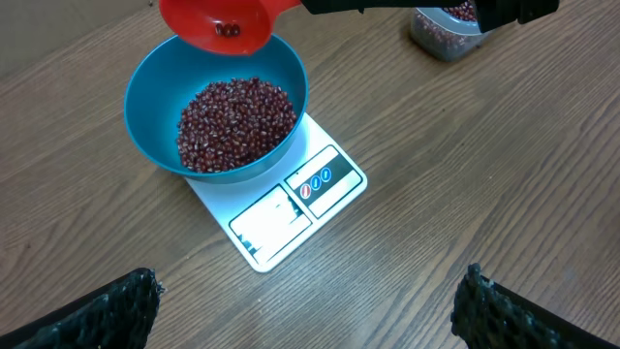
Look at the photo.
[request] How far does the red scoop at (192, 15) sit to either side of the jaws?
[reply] left 7.4 cm
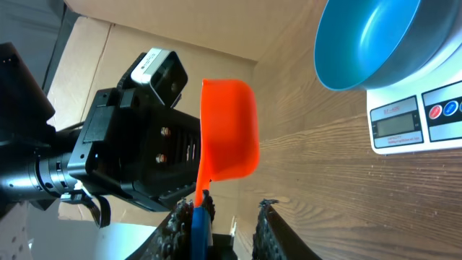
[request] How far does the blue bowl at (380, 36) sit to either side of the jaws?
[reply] right 20.6 cm
